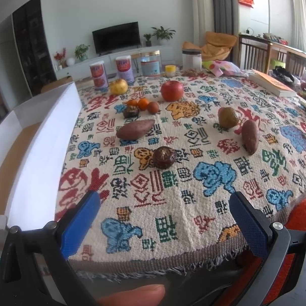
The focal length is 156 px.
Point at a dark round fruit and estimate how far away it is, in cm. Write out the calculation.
Position in the image: (164, 158)
Endpoints: (152, 154), (175, 160)
Apparent span = sqrt((175 - 152)**2 + (160 - 154)**2) = 24 px
True span ~ 3.9 cm
Depth = focal length * true span / apparent span = 156 * 3.9 / 24 = 25.3 cm
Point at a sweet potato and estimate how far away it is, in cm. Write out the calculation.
Position in the image: (135, 129)
Endpoints: (116, 133), (152, 128)
Apparent span = sqrt((152 - 116)**2 + (133 - 128)**2) = 36 px
True span ~ 7.6 cm
Depth = focal length * true span / apparent span = 156 * 7.6 / 36 = 32.9 cm
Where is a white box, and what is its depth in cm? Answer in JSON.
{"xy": [39, 142], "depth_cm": 20.8}
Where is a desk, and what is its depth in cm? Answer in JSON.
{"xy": [216, 190], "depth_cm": 22.3}
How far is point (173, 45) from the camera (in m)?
2.497
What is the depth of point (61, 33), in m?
1.859
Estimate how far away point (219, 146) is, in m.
0.293
